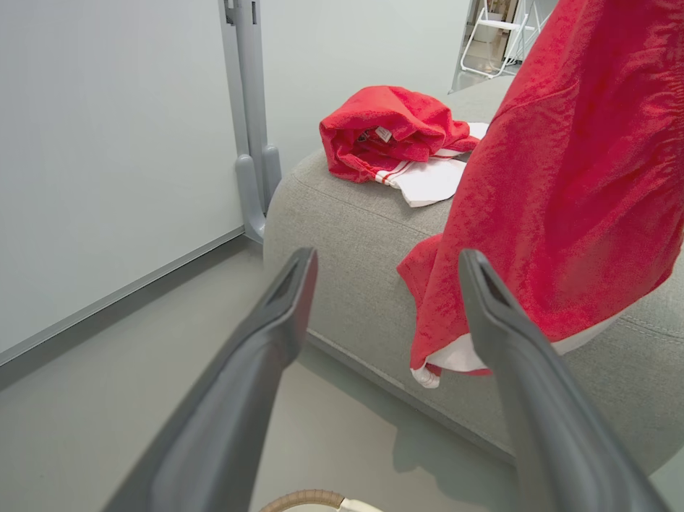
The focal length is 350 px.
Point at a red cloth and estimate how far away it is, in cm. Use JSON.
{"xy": [411, 119], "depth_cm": 39.9}
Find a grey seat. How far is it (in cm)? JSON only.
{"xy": [646, 368], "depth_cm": 31.3}
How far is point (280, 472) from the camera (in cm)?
46.8
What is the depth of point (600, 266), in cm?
21.5
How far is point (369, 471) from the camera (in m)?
0.482
